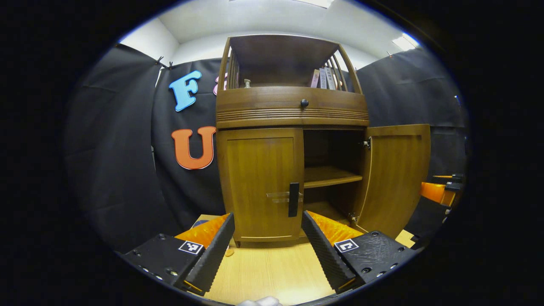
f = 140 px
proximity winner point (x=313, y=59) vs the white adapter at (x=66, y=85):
No white adapter in view.
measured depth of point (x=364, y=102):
380 mm.
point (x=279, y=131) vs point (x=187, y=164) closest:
Point (x=279, y=131).
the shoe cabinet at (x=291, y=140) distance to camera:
385 mm.
